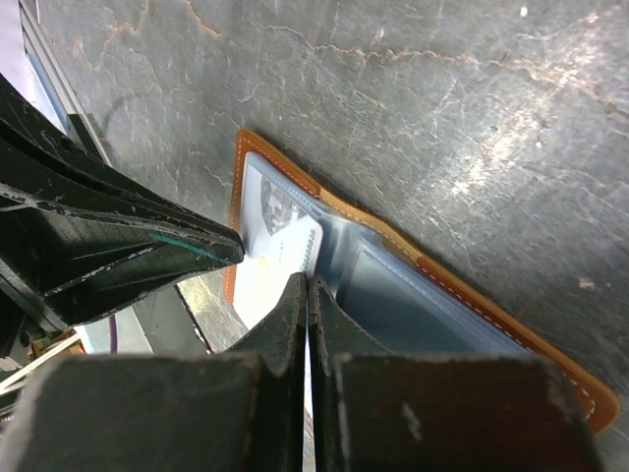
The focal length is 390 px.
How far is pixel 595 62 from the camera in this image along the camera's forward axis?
0.078 m

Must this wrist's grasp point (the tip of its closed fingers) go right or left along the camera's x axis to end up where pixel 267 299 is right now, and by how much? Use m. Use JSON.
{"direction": "left", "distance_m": 0.019}

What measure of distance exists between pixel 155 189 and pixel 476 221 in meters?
0.235

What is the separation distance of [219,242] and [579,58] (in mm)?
139

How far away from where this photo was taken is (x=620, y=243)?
0.268 feet

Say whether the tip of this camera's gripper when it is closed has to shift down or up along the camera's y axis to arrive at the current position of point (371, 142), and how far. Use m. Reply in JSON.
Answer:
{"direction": "up", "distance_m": 0.048}

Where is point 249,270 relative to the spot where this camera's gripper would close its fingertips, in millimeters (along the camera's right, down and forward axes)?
(-29, -1, 42)

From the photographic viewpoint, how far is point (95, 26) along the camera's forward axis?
0.953ft

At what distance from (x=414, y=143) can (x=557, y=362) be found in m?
0.069

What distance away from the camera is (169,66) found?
0.216m

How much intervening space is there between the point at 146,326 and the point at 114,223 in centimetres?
24.6

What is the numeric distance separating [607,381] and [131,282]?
17.4 cm

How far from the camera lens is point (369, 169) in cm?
12.8

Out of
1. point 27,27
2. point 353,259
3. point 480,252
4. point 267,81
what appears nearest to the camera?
point 480,252

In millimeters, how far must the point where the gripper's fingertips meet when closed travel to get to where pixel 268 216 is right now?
35

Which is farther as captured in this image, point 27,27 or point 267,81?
point 27,27

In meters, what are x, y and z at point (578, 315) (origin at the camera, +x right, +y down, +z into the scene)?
(0.063, 0.019, 0.091)

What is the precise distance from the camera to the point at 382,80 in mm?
116

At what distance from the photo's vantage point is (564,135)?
0.277 feet

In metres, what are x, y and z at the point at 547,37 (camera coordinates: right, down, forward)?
(0.051, -0.043, 0.083)

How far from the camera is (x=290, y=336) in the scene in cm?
8.7

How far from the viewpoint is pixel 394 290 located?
0.399ft

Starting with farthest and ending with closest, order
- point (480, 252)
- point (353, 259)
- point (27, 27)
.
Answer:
1. point (27, 27)
2. point (353, 259)
3. point (480, 252)

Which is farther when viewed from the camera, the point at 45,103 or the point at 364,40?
the point at 45,103

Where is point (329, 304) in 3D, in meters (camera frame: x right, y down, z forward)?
(0.005, 0.019, 0.110)

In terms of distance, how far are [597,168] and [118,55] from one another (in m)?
0.297
